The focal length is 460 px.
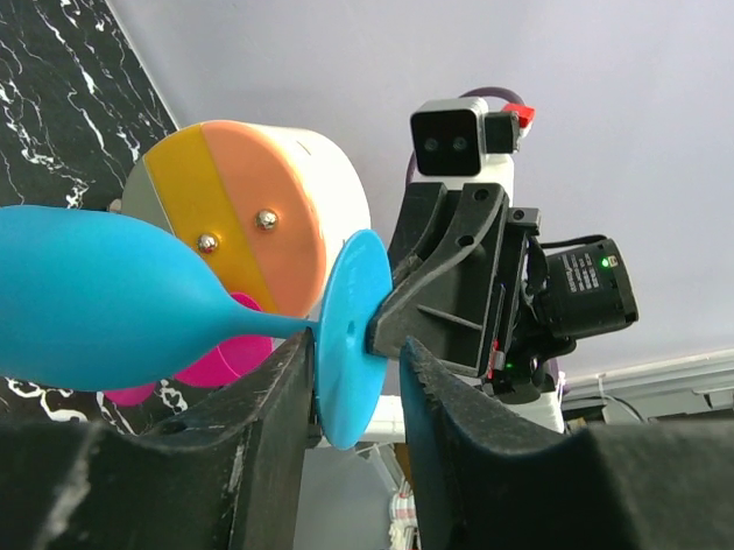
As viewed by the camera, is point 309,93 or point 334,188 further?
point 309,93

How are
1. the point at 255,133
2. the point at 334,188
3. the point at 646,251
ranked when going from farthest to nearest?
the point at 646,251, the point at 334,188, the point at 255,133

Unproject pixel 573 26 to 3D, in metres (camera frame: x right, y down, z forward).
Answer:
(0.239, -0.287, 0.528)

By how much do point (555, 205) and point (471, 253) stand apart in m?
0.458

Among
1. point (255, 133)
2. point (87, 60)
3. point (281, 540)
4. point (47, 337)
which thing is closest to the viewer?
point (281, 540)

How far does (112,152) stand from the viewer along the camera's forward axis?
552 millimetres

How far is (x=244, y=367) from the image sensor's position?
0.445 meters

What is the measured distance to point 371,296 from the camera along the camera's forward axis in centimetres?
16.8

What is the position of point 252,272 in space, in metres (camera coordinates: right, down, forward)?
(-0.116, -0.003, 0.461)

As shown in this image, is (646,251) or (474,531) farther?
(646,251)

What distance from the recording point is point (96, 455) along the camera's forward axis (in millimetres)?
37

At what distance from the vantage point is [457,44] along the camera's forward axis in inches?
22.46

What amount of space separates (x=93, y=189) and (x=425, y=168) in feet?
1.372

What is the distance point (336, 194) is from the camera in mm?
486

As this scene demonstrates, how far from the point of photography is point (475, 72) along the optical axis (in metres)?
0.579

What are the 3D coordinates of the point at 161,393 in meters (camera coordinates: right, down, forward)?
(-0.237, 0.136, 0.517)

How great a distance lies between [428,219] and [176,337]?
0.139m

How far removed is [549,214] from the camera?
640mm

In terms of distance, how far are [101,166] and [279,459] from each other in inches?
21.82

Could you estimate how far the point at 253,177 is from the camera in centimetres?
43.6

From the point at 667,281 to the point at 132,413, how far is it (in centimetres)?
70.7

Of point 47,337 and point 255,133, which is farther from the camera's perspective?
point 255,133

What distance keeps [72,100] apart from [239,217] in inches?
10.68
